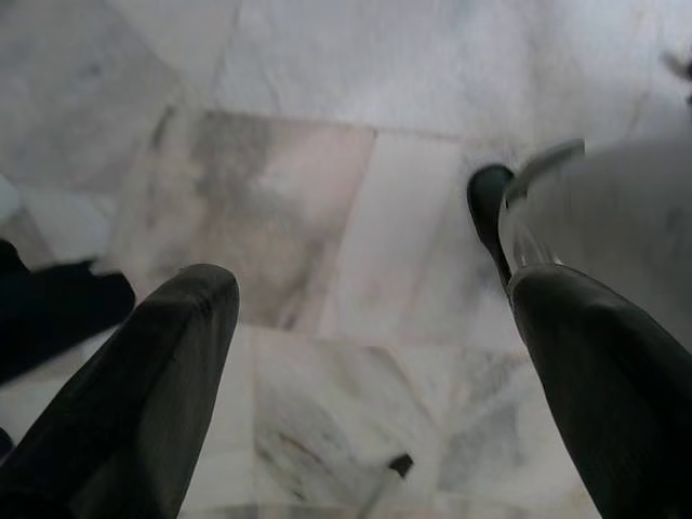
**Which is closer to the camera if you compare the spot at column 452, row 407 and the spot at column 224, row 25?**
the spot at column 224, row 25

**Verify: the spot at column 446, row 49 has smaller depth from the camera than the spot at column 535, row 467. True or false?**
true

**closer to camera: the spot at column 393, row 354 or the spot at column 631, row 363?**
the spot at column 631, row 363

**Quick one: depth of the spot at column 189, row 95?**
579 mm

